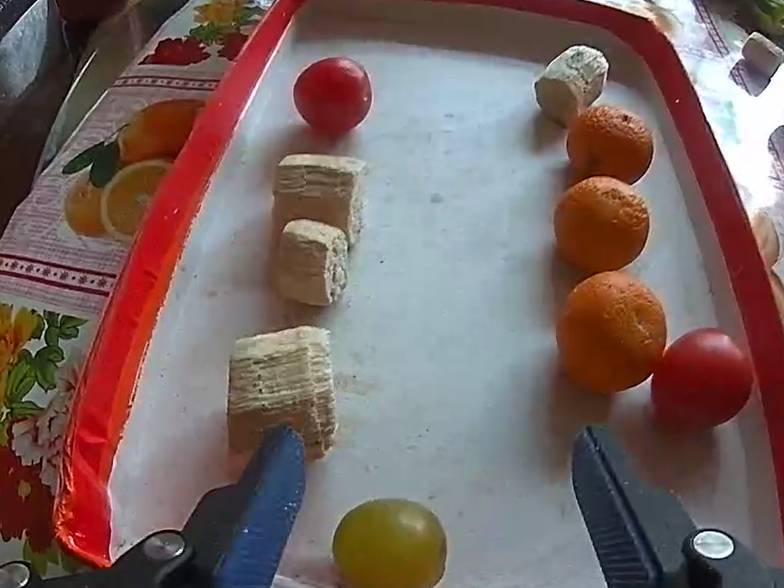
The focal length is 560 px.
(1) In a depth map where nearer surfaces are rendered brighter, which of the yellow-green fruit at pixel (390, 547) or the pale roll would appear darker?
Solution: The pale roll.
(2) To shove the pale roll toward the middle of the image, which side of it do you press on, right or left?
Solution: Right.
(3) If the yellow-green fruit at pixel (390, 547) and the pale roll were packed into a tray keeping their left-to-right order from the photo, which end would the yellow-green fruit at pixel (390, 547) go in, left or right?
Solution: Left.
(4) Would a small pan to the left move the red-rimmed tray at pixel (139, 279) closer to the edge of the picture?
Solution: No.
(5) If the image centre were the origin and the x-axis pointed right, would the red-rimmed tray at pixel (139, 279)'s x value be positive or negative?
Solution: Negative.
